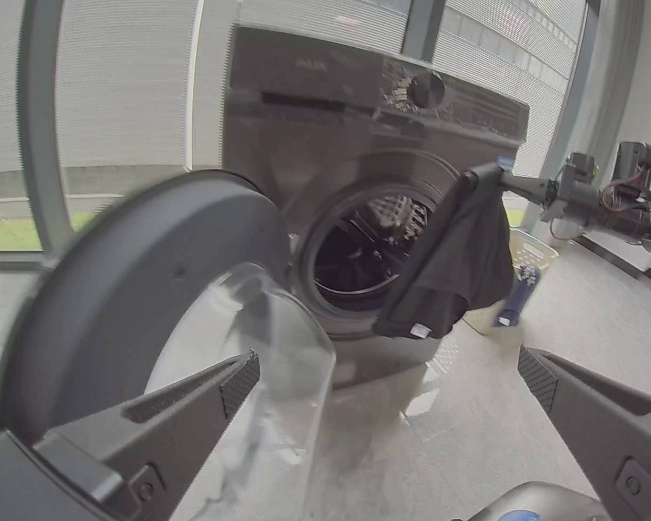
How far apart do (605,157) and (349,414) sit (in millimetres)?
2492

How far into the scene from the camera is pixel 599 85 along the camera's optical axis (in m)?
0.986

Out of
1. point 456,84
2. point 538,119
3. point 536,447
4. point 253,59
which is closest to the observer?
point 253,59

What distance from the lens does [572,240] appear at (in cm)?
184.3

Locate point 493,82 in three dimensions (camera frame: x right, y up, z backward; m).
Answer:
(0.889, 0.966, -1.114)

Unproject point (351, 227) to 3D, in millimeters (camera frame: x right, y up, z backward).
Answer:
(77, 99, -819)

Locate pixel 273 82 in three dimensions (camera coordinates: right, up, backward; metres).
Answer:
(-0.074, 0.219, -0.306)

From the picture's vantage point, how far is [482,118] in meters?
0.401

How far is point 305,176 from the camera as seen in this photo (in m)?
0.401

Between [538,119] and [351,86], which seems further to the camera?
[538,119]

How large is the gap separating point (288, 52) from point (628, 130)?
8.561 ft

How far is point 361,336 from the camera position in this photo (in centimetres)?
66.2

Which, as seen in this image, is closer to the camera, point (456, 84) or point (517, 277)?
point (456, 84)

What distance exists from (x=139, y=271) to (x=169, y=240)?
1.05 inches

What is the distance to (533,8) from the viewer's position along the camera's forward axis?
2.826 feet

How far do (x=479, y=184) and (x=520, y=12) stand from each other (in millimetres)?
1622

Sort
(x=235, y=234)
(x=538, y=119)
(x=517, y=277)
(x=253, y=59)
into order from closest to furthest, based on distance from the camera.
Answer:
(x=235, y=234) → (x=253, y=59) → (x=517, y=277) → (x=538, y=119)

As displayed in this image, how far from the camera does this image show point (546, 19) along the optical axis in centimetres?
91.1

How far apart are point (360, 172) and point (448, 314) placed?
0.268 meters

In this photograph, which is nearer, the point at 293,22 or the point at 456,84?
the point at 456,84

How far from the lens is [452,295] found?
0.381 m

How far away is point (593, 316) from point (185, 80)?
219.3cm

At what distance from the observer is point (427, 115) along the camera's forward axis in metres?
0.376
